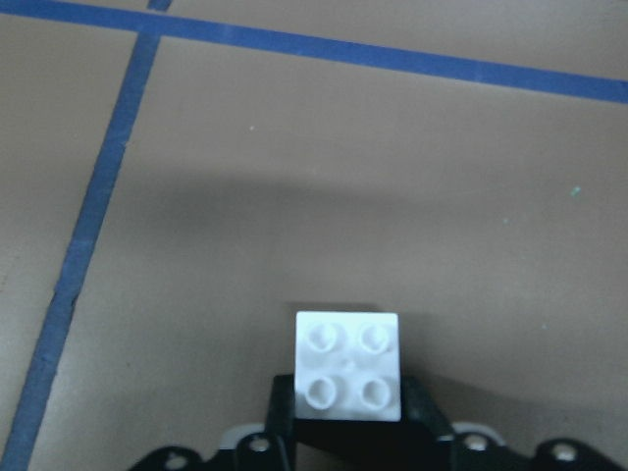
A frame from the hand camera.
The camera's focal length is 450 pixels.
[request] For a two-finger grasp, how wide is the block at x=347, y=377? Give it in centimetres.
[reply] 3.2cm
